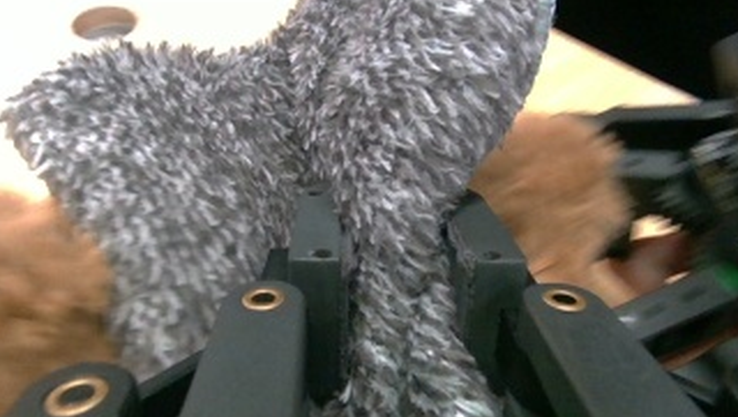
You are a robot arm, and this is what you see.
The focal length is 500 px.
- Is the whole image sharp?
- No, parts are blurry.
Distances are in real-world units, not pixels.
- I'm wondering how far the spot at (676, 203) is from the spot at (370, 210). Reply in plain English.
- The 3D distance between the spot at (370, 210) and the spot at (676, 203) comes to 98 mm.
- Let me check the distance from the spot at (171, 222) to the grey fuzzy cloth at (374, 187). Reply in plain English.
- Going straight from the spot at (171, 222) to the grey fuzzy cloth at (374, 187) covers 43 mm.
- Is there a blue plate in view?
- No, there isn't.
- The grey fuzzy cloth at (374, 187) — depth? Reply in plain English.
- From the look of it, the grey fuzzy cloth at (374, 187) is 95 mm from the camera.
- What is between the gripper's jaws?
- Grey fuzzy material
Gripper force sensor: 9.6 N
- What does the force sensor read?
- The gripper force sensor reads 9.6 N.
